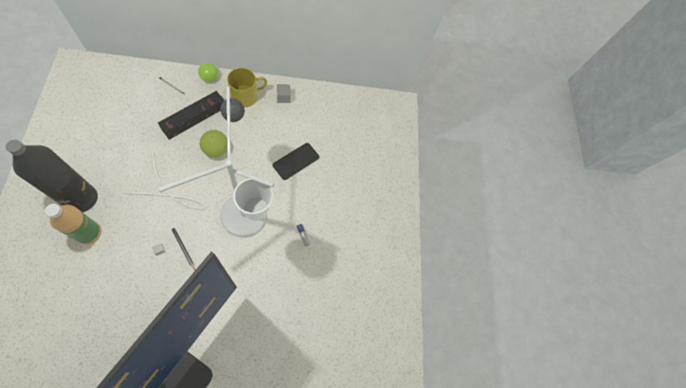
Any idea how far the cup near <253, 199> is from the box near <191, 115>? Approximately 46.2 centimeters
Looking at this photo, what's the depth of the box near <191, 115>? Approximately 123.5 centimeters
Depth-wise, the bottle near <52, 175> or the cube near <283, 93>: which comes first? The bottle
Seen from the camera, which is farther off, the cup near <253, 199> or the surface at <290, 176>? The surface at <290, 176>
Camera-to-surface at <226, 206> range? Approximately 117.8 centimeters
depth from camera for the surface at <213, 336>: Approximately 106.0 centimeters
